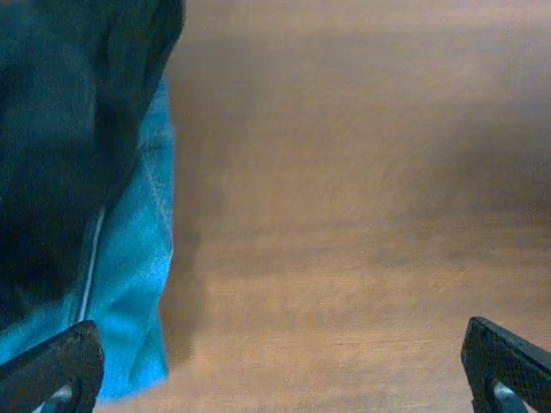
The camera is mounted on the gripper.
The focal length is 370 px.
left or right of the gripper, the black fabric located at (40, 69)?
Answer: left
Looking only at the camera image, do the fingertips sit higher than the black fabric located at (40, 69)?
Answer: no
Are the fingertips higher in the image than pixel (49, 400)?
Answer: yes
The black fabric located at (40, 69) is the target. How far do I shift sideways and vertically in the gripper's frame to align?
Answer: left by 0.129 m, up by 0.052 m
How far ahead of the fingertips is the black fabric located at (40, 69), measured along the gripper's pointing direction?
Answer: 0.136 m
